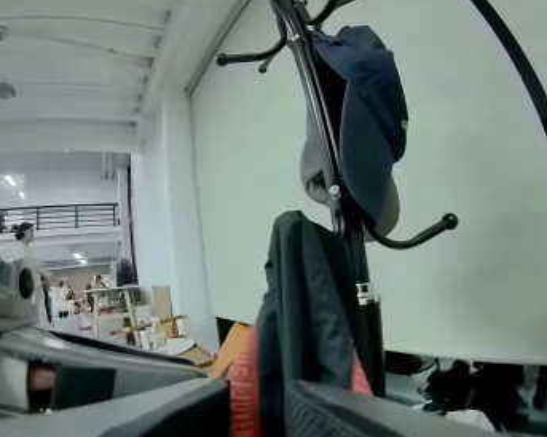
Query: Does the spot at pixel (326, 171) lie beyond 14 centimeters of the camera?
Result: Yes
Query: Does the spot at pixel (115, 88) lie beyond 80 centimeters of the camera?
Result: Yes
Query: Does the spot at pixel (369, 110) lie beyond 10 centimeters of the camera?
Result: Yes
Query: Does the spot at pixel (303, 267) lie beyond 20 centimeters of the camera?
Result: No
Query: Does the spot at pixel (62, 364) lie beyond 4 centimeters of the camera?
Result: Yes
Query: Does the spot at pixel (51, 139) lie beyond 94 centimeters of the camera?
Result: Yes
